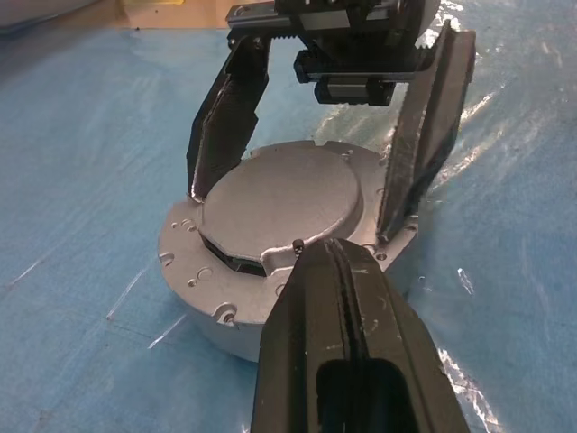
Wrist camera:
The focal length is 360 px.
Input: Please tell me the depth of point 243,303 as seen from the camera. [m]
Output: around 0.102 m
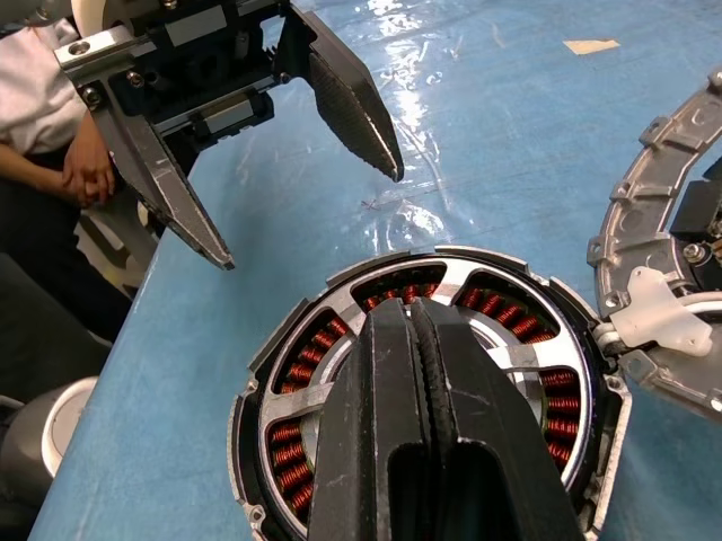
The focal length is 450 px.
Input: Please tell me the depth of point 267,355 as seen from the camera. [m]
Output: around 0.130 m
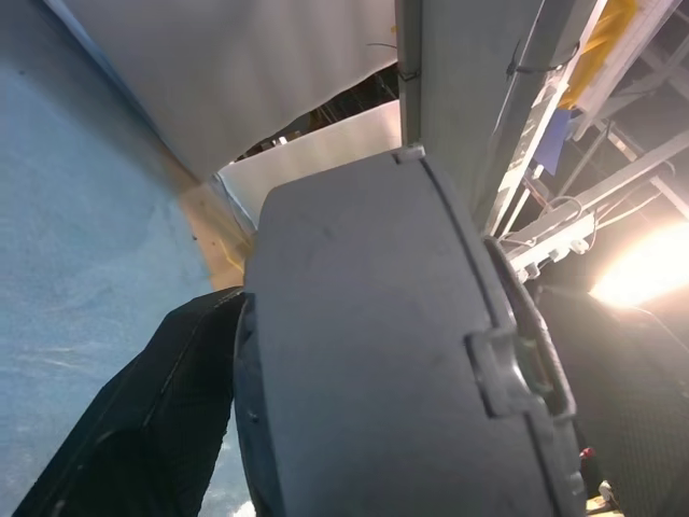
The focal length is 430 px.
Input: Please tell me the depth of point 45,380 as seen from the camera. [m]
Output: around 0.193 m
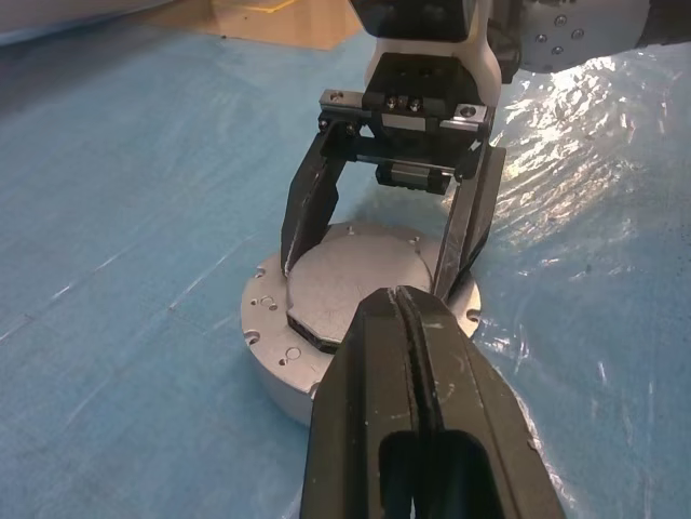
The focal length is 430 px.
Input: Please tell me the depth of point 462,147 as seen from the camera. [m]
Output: around 0.191 m
